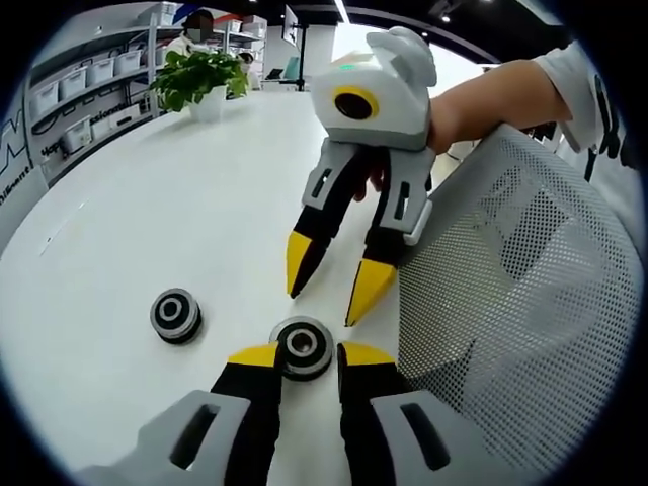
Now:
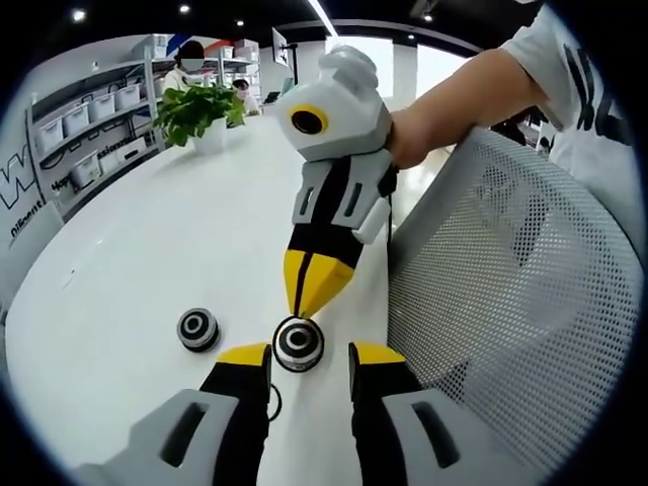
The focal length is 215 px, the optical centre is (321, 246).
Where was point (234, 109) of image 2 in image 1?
[237, 78]
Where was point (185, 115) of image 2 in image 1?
[184, 80]
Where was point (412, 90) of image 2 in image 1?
hidden
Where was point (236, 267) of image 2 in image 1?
[225, 243]
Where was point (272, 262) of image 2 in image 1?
[268, 240]
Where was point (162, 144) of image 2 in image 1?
[156, 112]
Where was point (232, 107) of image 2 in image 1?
[235, 76]
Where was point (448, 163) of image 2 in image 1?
[472, 156]
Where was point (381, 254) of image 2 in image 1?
hidden
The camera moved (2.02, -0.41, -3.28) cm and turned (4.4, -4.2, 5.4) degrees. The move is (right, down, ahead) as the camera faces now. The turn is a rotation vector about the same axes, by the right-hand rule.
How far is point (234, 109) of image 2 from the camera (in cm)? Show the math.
Match in image 1: (237, 78)
Lens distortion: too large to triangulate
Depth by eye ≈ 58.5 cm
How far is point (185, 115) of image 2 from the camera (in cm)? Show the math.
Match in image 1: (184, 80)
Lens distortion: too large to triangulate
Depth by eye ≈ 52.3 cm
